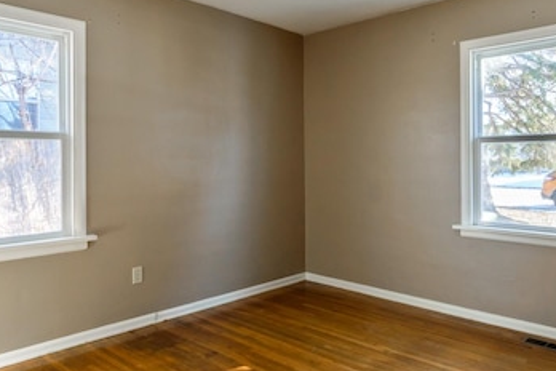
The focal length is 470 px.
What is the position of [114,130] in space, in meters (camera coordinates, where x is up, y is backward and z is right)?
(0.41, -3.46, -1.18)

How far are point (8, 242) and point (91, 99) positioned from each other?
3.47 ft

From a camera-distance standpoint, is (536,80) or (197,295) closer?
(536,80)

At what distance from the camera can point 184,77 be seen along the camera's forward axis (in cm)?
387

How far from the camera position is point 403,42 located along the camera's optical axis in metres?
3.96

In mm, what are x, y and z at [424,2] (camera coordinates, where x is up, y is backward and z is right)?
(1540, -3746, 1234)

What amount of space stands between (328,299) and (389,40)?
2.40 metres

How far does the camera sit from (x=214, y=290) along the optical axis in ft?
13.6

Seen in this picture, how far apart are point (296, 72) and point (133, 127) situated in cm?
191

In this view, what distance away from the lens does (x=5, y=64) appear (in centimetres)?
302

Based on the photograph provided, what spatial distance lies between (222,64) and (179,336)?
226 centimetres

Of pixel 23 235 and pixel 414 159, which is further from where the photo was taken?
pixel 414 159

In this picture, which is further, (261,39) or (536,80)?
(261,39)

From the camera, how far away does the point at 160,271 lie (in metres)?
3.78

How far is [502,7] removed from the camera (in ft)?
10.9

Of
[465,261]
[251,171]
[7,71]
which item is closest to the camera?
[7,71]

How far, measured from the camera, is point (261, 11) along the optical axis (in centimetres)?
412

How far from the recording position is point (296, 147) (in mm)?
4834

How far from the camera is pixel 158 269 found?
3.77m

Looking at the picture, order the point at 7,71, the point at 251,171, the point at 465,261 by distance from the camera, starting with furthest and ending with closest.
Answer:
the point at 251,171
the point at 465,261
the point at 7,71

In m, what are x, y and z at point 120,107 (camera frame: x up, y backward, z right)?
(0.58, -3.49, -1.14)

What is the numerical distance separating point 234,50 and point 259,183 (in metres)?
1.26

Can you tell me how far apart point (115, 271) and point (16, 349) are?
0.74 m
